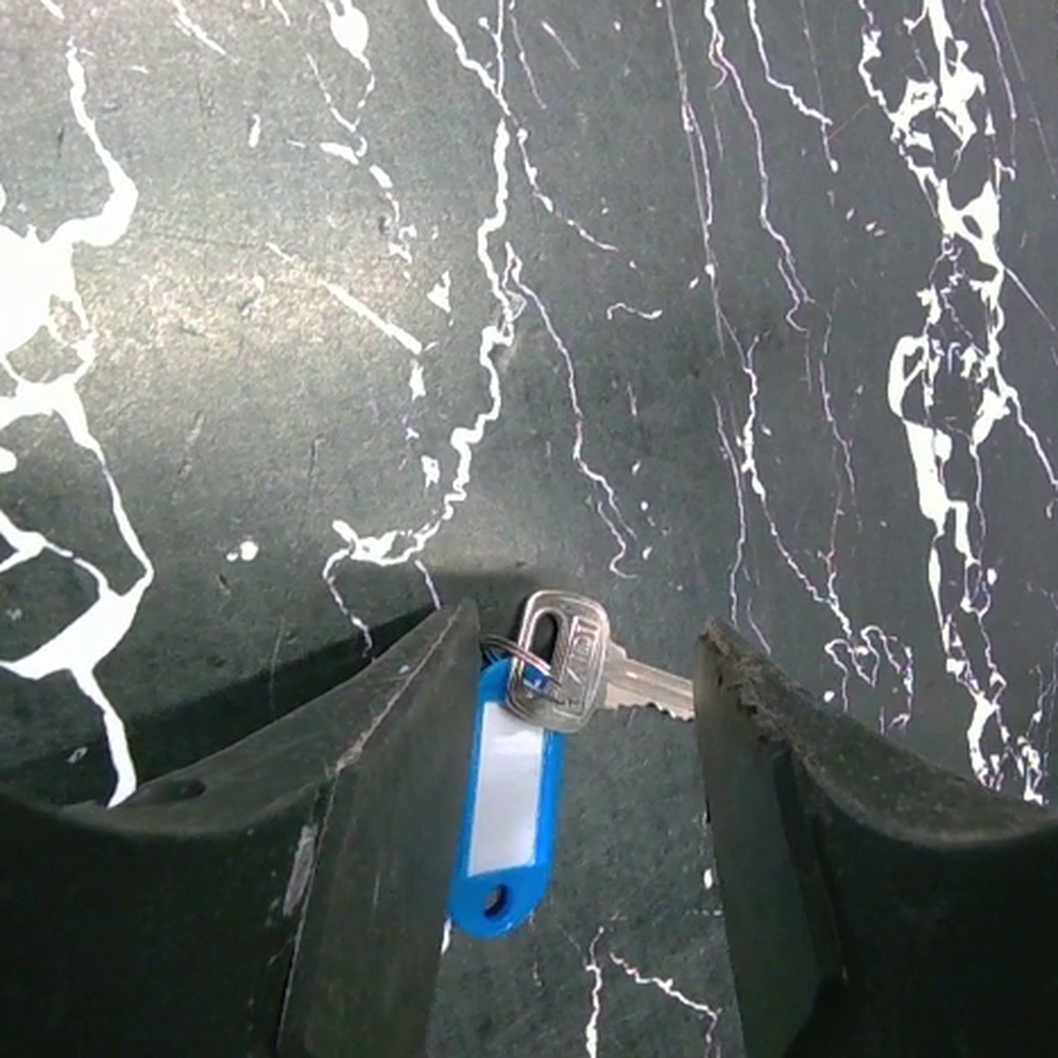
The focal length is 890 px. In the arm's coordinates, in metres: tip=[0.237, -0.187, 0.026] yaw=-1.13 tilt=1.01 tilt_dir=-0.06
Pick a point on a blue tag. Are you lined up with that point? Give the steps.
Blue tag: at (508, 825)
Where the gripper would land, going straight down: (558, 628)
Error right in the picture ≈ -0.011 m
Error up in the picture ≈ -0.032 m
Picture right, in the arm's axes = (cos(yaw), sin(yaw)) = (cos(-1.13), sin(-1.13)) = (0.427, -0.904)
Picture up, in the arm's axes = (-sin(yaw), cos(yaw)) = (0.904, 0.427)
Move = error right × picture right + error up × picture up = -0.011 × (0.427, -0.904) + (-0.032) × (0.904, 0.427) = (-0.034, -0.004) m
Target = tip + move = (0.237, -0.187) + (-0.034, -0.004) = (0.203, -0.191) m
Length of the move = √((-0.034)² + (-0.004)²) = 0.034 m
Lined up (within 0.02 m)? 0.034 ≥ 0.02, so no
